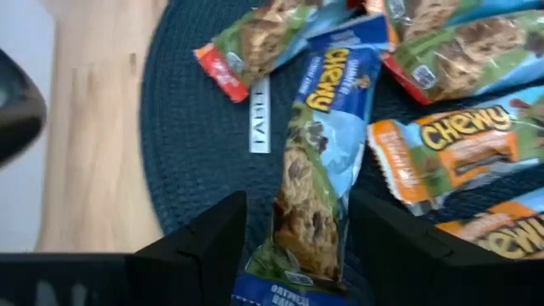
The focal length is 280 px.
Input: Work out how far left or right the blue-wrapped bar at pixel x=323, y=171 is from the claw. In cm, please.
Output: right by 1.0 centimetres
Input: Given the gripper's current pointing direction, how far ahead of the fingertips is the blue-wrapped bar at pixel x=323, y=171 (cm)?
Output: approx. 0.6 centimetres
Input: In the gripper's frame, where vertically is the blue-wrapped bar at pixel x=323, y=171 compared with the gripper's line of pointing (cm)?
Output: up by 1.2 centimetres
